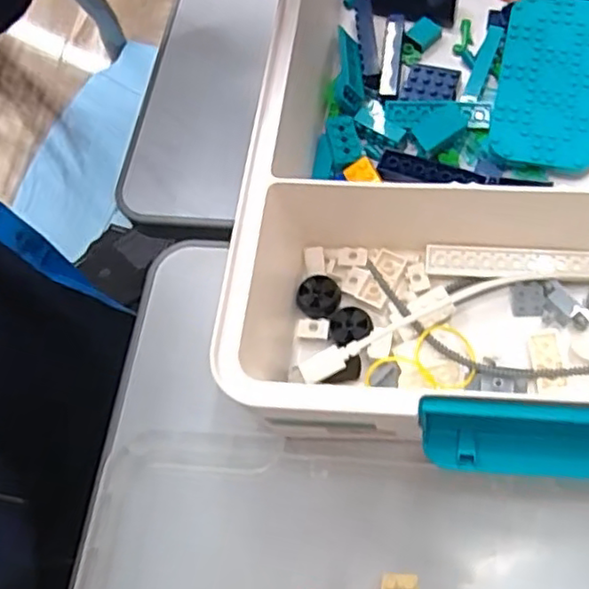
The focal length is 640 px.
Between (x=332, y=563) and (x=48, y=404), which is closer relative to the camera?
(x=332, y=563)

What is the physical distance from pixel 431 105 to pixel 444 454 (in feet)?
0.69

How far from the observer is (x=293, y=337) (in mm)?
342

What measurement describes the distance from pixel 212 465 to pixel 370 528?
0.277ft

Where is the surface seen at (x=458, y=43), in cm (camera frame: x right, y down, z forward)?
(10.7, -16.2, 39.8)

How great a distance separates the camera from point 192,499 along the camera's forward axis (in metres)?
0.33

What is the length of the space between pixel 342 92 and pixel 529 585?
280 mm

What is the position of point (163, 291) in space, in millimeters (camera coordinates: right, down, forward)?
(-69, -2, 372)

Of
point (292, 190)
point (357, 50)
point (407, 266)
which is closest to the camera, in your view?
point (292, 190)

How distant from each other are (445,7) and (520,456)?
0.966 ft

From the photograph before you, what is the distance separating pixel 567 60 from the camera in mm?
359

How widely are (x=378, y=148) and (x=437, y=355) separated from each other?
13.3cm

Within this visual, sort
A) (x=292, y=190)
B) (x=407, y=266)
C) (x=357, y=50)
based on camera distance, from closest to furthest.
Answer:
(x=292, y=190)
(x=407, y=266)
(x=357, y=50)

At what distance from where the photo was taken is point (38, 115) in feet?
4.05

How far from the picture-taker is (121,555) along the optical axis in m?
0.32

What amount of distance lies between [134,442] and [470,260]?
19.5cm

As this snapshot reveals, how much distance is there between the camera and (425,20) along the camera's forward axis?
398 mm

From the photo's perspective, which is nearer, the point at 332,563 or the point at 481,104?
the point at 332,563

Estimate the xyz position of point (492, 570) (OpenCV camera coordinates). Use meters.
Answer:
(0.094, 0.129, 0.287)

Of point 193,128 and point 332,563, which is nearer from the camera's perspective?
point 332,563

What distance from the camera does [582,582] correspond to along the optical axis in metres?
0.27

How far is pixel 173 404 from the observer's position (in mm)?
347

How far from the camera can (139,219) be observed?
40.0 centimetres
